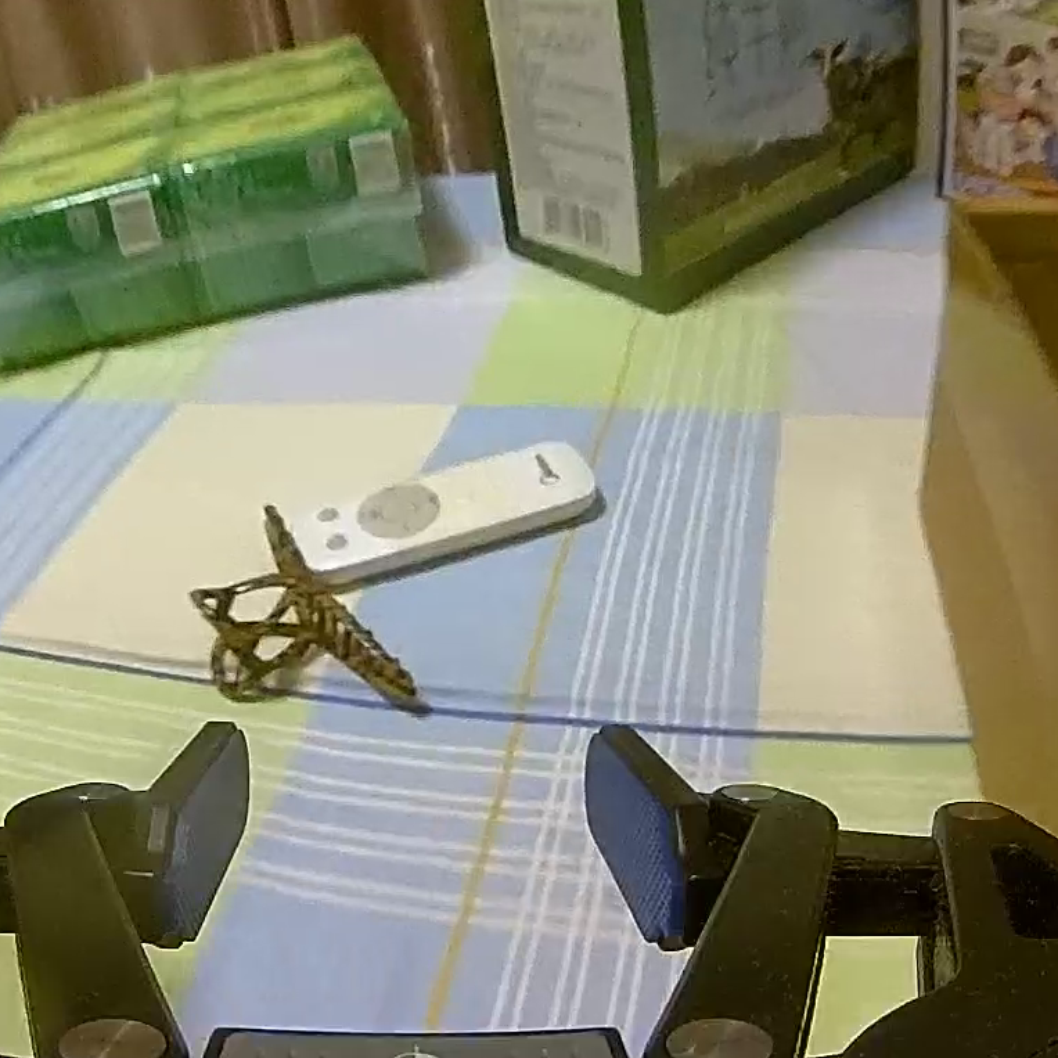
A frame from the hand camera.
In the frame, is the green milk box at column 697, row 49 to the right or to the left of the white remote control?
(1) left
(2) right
(2) right
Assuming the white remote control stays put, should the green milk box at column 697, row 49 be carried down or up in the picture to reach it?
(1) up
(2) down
(2) down
